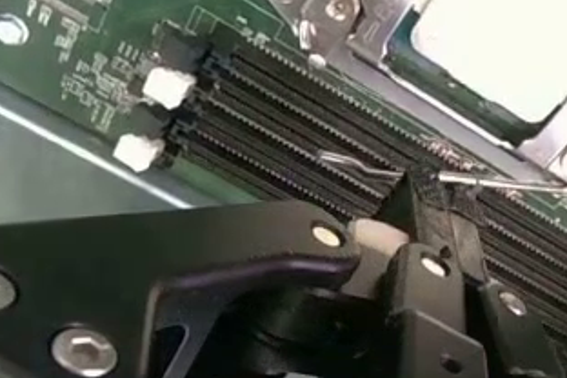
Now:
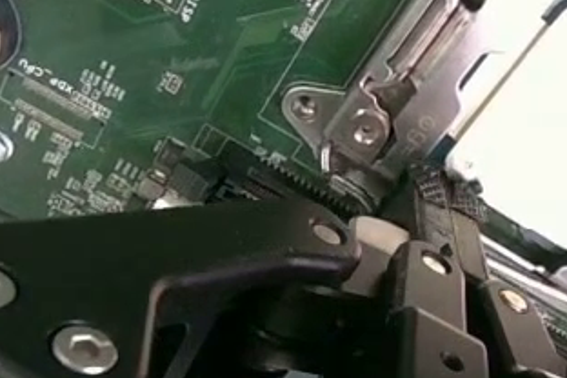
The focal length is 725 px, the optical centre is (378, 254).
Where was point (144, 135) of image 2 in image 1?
[142, 18]
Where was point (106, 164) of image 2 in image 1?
[110, 47]
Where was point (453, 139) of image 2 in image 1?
[417, 12]
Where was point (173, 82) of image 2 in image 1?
out of view
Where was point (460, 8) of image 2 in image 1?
out of view
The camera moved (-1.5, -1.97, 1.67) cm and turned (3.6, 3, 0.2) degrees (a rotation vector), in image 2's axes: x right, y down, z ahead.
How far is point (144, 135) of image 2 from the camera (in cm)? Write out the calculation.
Match in image 1: (142, 18)
Lens distortion: small
With the camera's turn undone = (142, 18) rotated by (-3.6, -3, -0.2) degrees = (103, 64)
Parallax in y = 64 − 135 = -71 px
Pixels from centre = 64 − 254 = -190 px
Depth = (focal length × move down − pixels from centre × move ahead) / parallax = (725 × (-1.97) − (-190) × 1.67) / (-71) = (-1428.25 − (-317.3)) / (-71) = -1110.95 / (-71) = 15.6 cm
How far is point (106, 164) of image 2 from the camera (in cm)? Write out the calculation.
Match in image 1: (110, 47)
Lens distortion: small
With the camera's turn undone = (110, 47) rotated by (-3.6, -3, -0.2) degrees = (70, 93)
Parallax in y = 93 − 164 = -71 px
Pixels from centre = 93 − 254 = -161 px
Depth = (focal length × move down − pixels from centre × move ahead) / parallax = (725 × (-1.97) − (-161) × 1.67) / (-71) = (-1428.25 − (-268.87)) / (-71) = -1159.38 / (-71) = 16.3 cm
